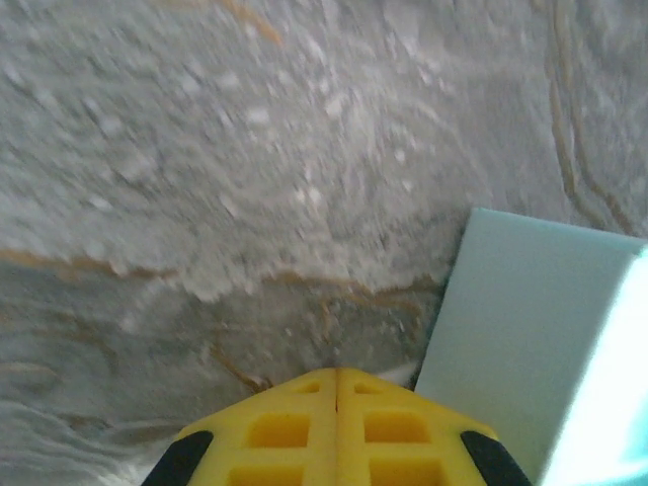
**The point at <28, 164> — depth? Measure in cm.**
About 6.3 centimeters

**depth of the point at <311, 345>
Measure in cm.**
About 9.2 centimeters

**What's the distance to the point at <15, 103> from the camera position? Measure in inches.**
About 2.4 inches

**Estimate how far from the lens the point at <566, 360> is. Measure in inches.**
About 2.7 inches

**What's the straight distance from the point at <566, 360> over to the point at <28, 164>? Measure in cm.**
About 9.7 centimeters

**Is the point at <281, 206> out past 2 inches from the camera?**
Yep

